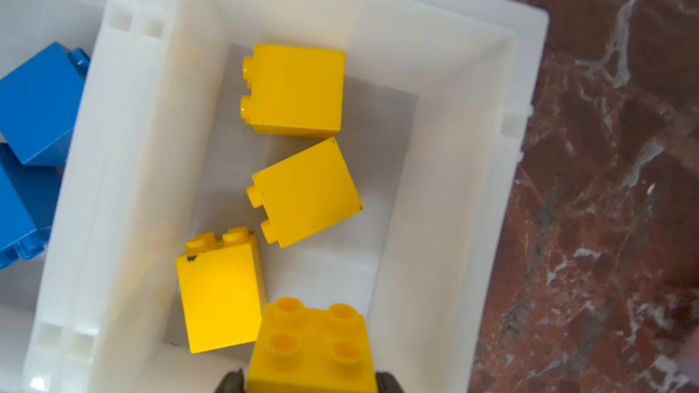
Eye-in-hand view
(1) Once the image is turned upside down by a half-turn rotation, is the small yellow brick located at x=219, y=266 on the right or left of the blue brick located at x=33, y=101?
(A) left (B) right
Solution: (A) left
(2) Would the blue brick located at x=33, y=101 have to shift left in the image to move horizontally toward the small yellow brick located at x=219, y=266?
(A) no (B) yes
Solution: (A) no
